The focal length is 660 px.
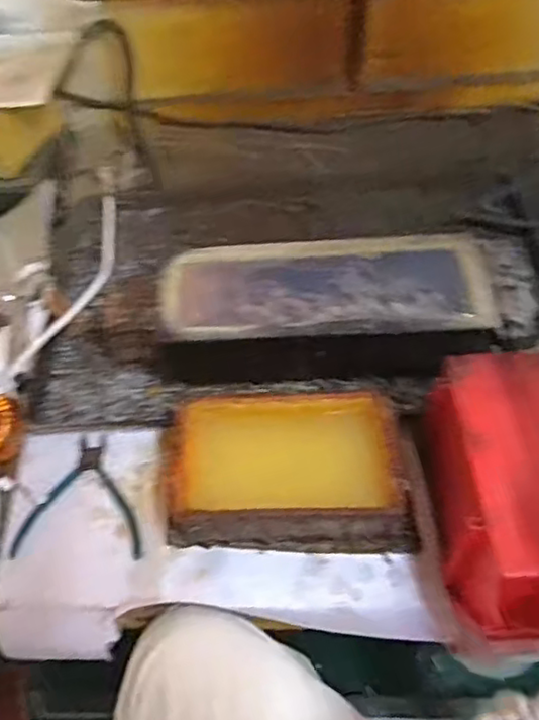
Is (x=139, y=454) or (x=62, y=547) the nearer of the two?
(x=62, y=547)

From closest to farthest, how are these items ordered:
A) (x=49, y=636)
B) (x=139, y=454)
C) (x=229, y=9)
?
(x=49, y=636), (x=139, y=454), (x=229, y=9)

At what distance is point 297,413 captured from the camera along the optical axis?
2.095 feet

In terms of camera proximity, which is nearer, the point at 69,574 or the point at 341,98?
the point at 69,574

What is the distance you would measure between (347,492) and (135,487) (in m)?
0.210

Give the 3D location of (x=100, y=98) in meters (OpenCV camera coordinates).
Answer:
(-0.272, -0.412, 1.069)

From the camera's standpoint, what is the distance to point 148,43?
1015 millimetres

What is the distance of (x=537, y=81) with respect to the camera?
112.9 cm

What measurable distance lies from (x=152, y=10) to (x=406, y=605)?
886mm

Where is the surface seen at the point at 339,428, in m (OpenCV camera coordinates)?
(0.065, 0.067, 0.635)

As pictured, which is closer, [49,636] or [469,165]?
[49,636]

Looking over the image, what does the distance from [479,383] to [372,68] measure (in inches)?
26.59

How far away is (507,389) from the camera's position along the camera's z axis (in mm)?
587

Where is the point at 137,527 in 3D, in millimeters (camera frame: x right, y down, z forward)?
(-128, 163, 622)

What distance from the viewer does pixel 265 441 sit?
629 millimetres

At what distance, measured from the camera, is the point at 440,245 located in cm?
75.2

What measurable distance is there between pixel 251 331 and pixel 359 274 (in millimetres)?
143

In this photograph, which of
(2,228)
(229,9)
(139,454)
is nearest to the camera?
(139,454)

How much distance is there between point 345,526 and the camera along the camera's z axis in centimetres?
58.5

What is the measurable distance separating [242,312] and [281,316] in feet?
0.131

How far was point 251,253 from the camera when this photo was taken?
2.491 ft

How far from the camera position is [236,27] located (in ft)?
3.411

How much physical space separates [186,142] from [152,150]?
0.057m
